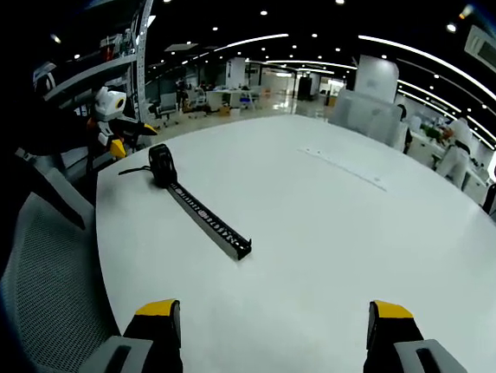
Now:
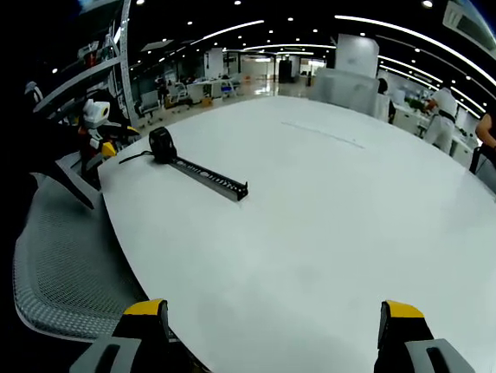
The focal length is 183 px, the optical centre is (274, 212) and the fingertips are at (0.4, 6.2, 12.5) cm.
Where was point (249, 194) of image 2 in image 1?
[252, 251]
